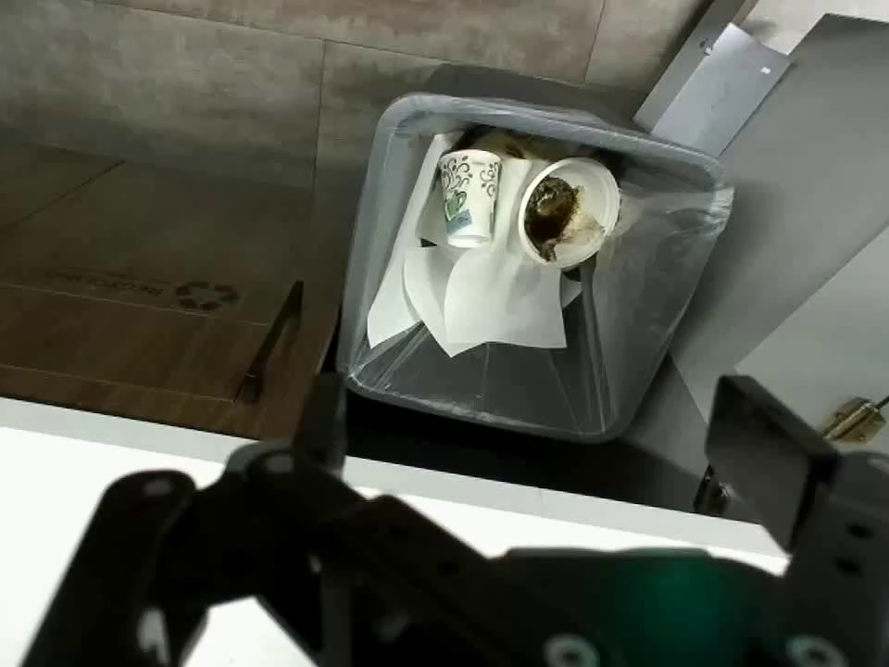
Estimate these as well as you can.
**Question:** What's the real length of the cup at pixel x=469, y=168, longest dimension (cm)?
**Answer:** At its longest, the cup at pixel x=469, y=168 measures roughly 12.3cm.

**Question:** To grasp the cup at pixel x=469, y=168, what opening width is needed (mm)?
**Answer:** The width of the cup at pixel x=469, y=168 is 65mm.

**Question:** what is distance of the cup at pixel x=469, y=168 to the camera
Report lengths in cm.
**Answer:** The cup at pixel x=469, y=168 lies at roughly 82.2cm from the camera.

